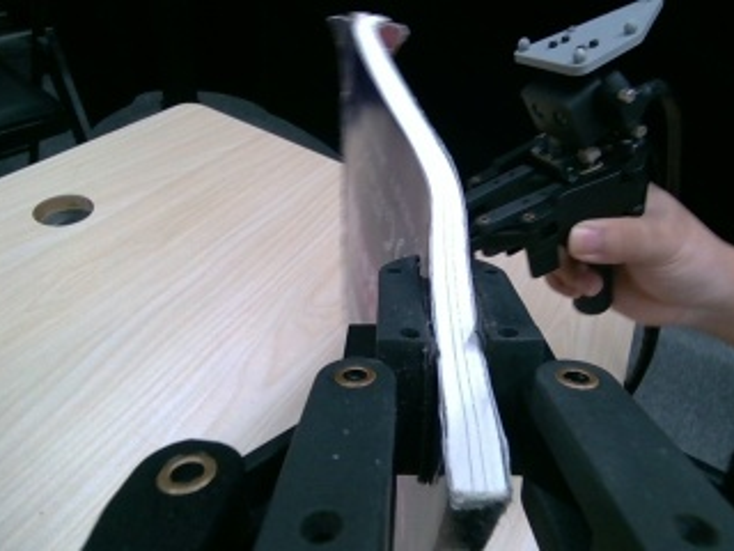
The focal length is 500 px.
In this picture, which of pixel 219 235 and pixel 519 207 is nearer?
pixel 519 207

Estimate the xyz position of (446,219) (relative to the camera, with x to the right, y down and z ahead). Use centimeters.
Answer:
(1.5, -1.1, 9.4)

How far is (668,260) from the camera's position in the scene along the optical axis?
254 mm

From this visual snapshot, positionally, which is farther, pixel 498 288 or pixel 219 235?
pixel 219 235

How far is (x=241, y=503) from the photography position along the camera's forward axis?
2.38 inches

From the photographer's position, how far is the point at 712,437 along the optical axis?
1.187 meters

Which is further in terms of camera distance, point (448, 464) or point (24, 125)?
point (24, 125)

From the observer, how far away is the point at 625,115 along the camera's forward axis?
0.229m

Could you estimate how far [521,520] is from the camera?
315 mm

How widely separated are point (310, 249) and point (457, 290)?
40.5 centimetres

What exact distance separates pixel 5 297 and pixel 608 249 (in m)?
0.431

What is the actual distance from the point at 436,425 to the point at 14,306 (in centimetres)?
42.2

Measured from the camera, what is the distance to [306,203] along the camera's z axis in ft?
1.761

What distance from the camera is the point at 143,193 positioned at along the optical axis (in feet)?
1.687

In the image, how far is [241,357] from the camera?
0.385 metres

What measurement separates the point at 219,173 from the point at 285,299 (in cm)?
20.4

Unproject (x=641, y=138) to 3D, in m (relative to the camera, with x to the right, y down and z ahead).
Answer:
(0.136, -0.068, 0.238)
